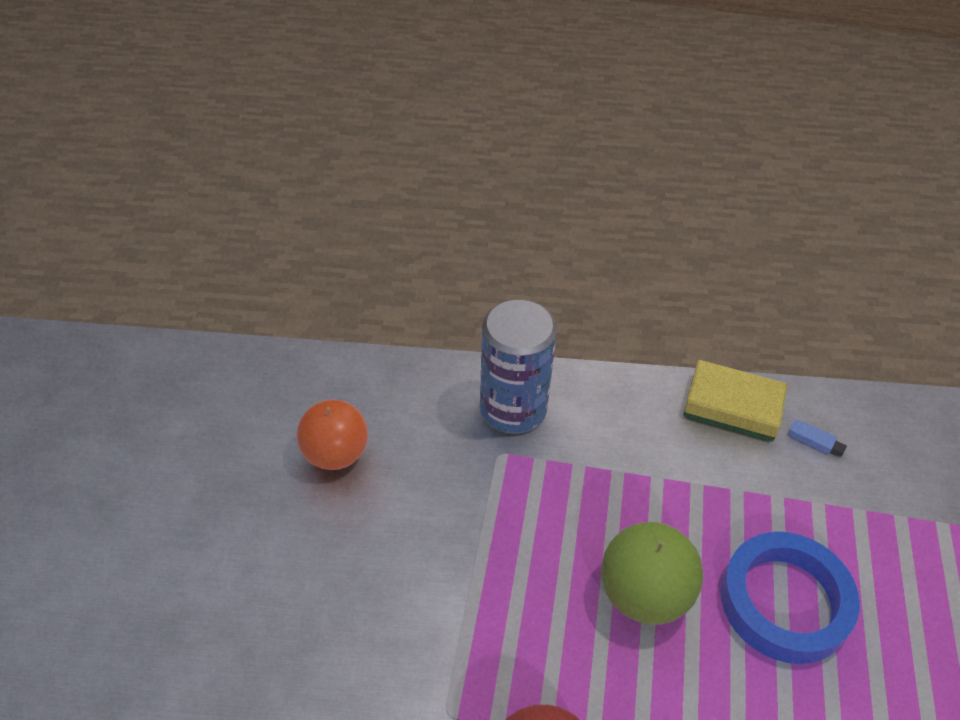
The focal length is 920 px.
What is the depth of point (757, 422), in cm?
87.0
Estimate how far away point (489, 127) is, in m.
2.604
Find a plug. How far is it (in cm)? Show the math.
Location: (816, 438)
Opposite edges: (791, 426), (844, 451)
Size in the image = sqrt((844 - 791)^2 + (451 - 426)^2) = 59 px
Real size ≈ 5.3 cm
Distance from the camera = focal length * real size / size in the image = 920 * 5.3 / 59 = 82.6 cm
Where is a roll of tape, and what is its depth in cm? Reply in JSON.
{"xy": [767, 631], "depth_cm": 73.1}
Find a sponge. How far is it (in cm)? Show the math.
Location: (736, 400)
Opposite edges: (690, 388), (782, 413)
Size in the image = sqrt((782 - 690)^2 + (413 - 388)^2) = 95 px
Real size ≈ 8.9 cm
Distance from the camera = focal length * real size / size in the image = 920 * 8.9 / 95 = 86.2 cm
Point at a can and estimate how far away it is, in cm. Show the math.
Location: (516, 365)
Opposite edges: (481, 365), (551, 367)
Size in the image = sqrt((551 - 481)^2 + (367 - 365)^2) = 70 px
Real size ≈ 6.2 cm
Distance from the camera = focal length * real size / size in the image = 920 * 6.2 / 70 = 81.5 cm
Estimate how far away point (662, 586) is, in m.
0.708
